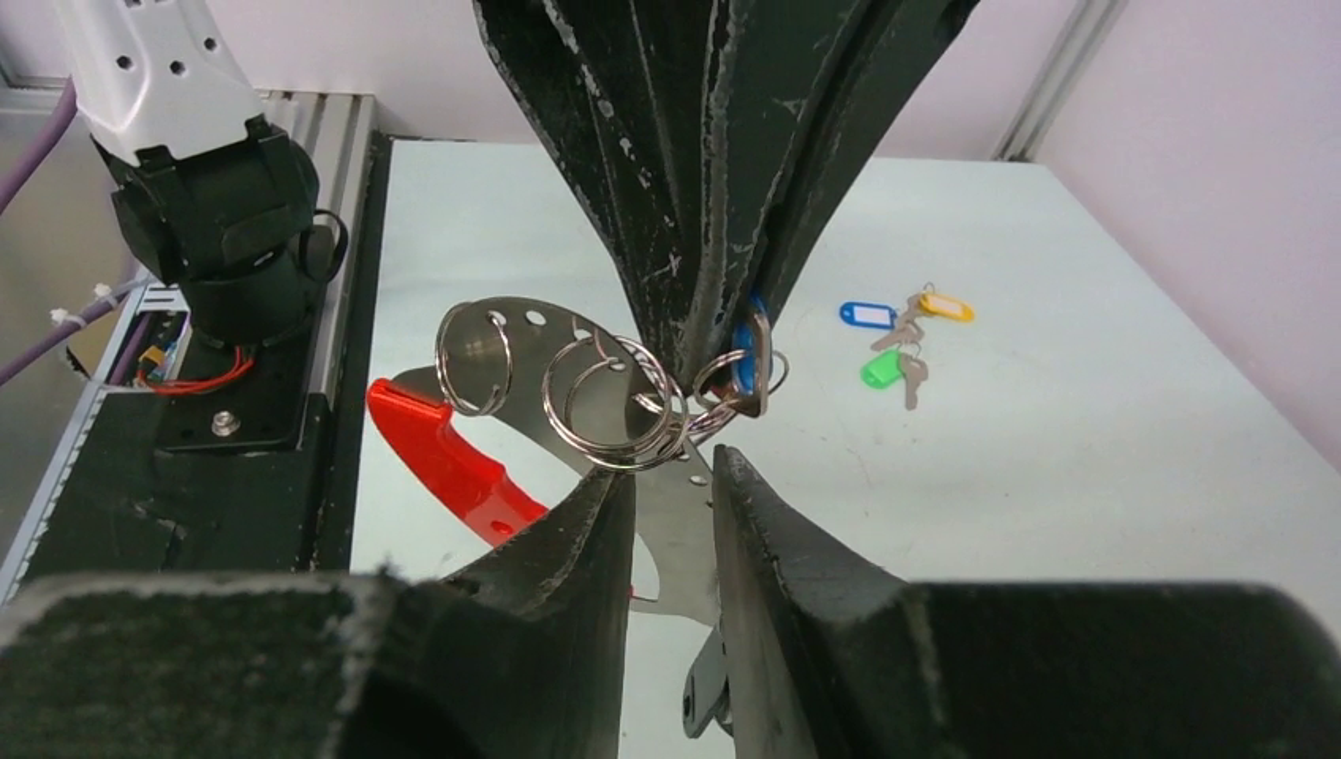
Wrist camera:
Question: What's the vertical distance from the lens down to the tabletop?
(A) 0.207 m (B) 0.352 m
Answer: B

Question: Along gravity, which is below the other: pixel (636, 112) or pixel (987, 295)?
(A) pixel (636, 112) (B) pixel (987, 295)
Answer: B

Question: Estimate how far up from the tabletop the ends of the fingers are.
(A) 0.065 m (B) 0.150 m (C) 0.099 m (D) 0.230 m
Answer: D

